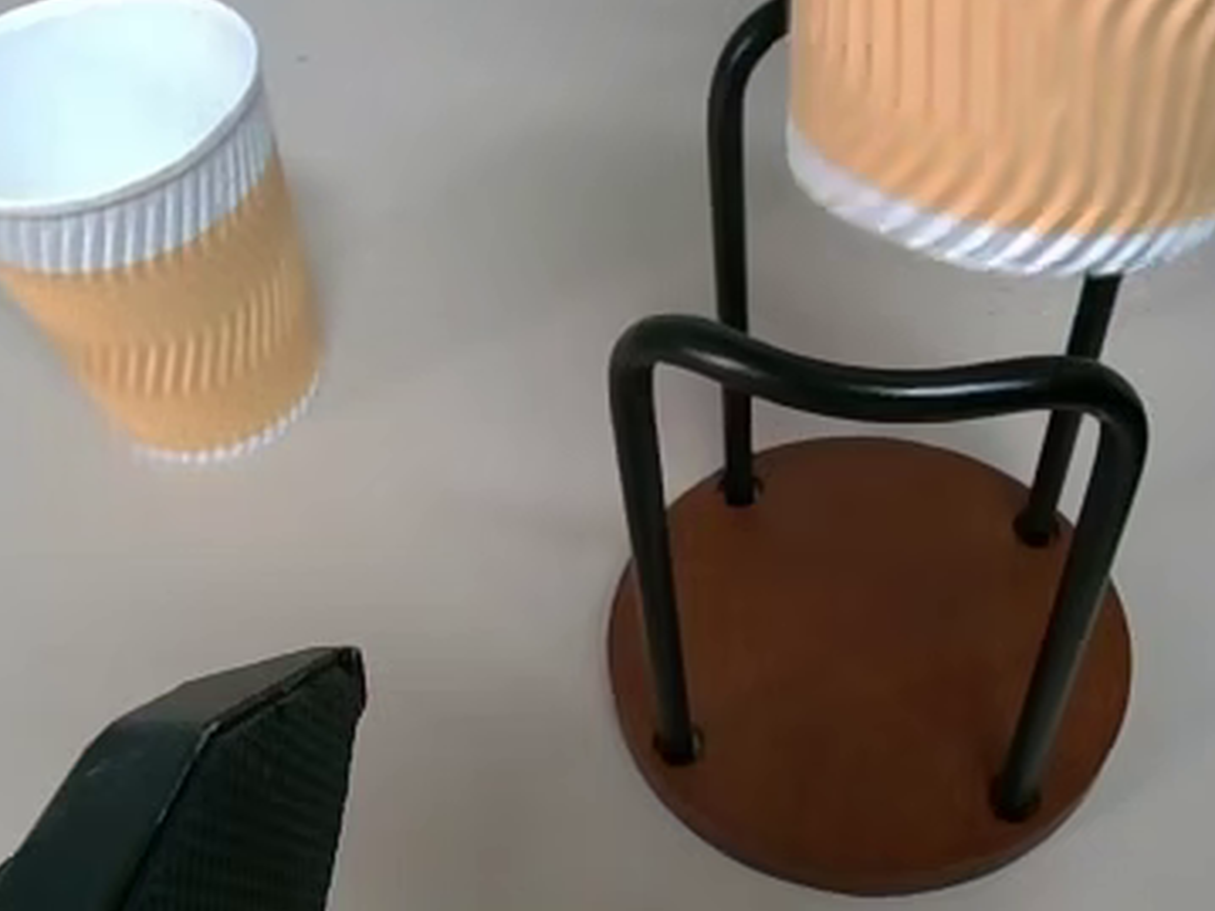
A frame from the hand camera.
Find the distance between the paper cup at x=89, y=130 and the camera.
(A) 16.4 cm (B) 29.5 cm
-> (B) 29.5 cm
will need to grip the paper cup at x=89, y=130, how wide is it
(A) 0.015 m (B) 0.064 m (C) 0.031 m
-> (B) 0.064 m
